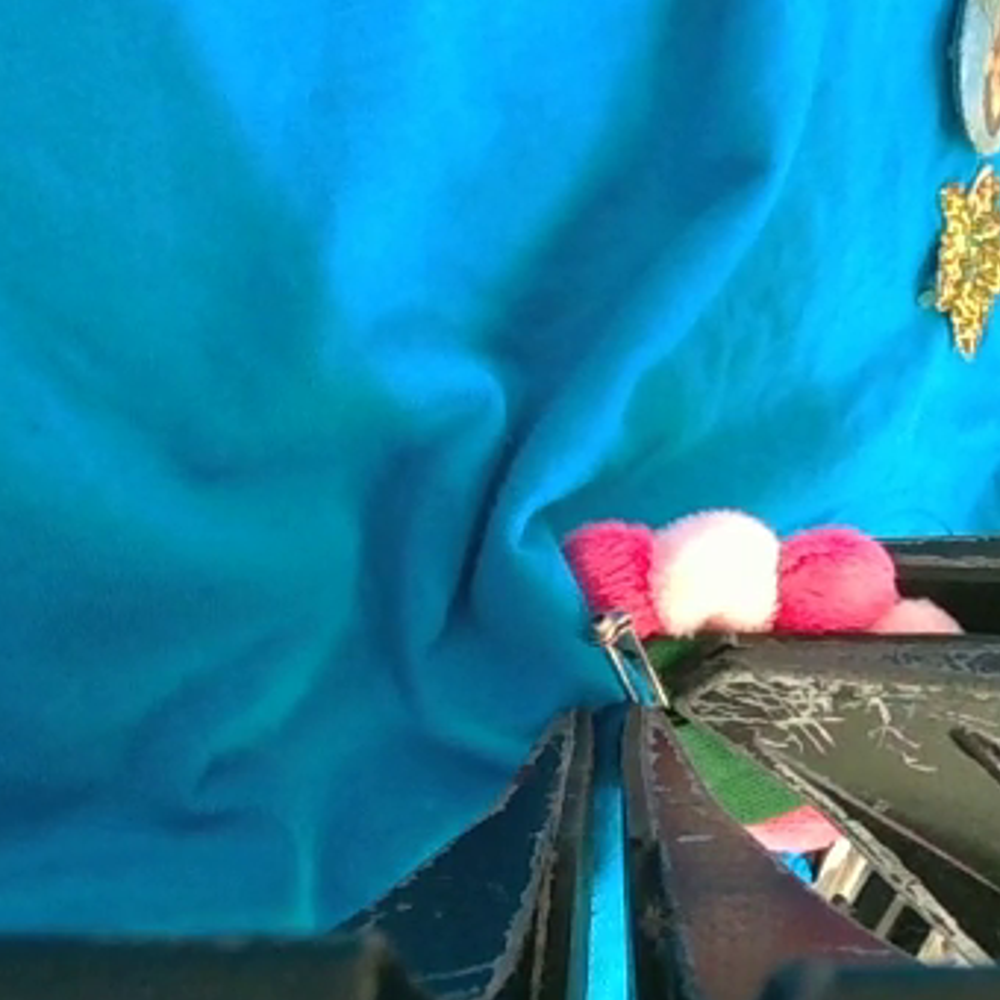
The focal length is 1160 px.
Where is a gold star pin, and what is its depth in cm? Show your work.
Location: (969, 254)
Edges: (961, 351), (985, 170)
Size in pixels = √((985 - 961)² + (351 - 170)²) = 183 px
Actual size ≈ 4.2 cm
Distance from the camera = focal length · actual size / size in pixels = 1160 · 4.2 / 183 = 26.6 cm
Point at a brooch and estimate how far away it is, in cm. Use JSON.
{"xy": [725, 577], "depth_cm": 14.3}
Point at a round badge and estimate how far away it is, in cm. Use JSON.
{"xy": [995, 39], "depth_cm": 24.1}
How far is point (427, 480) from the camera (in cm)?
14.7
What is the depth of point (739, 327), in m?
0.202
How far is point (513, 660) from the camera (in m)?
0.159
